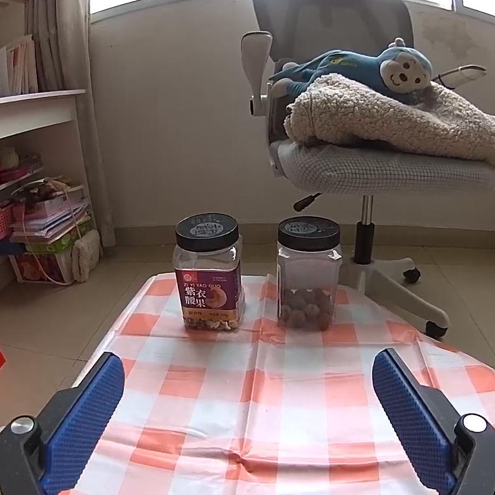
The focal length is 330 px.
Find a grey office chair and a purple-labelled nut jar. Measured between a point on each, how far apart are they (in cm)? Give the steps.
Grey office chair: at (364, 163), depth ≈ 52.4 cm
Purple-labelled nut jar: at (208, 282), depth ≈ 48.2 cm
Offset in the image plane ≈ 32.2 cm
Depth offset = 52.4 − 48.2 = 4.2 cm
Straight-line distance = √(offset in the image plane² + depth offset²) = √(32.2² + 4.2²) = 32.5 cm
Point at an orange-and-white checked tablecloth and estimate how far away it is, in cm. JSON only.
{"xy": [256, 427], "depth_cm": 36.2}
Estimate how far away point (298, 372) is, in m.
0.440
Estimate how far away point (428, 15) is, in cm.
90.4
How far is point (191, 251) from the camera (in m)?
0.465
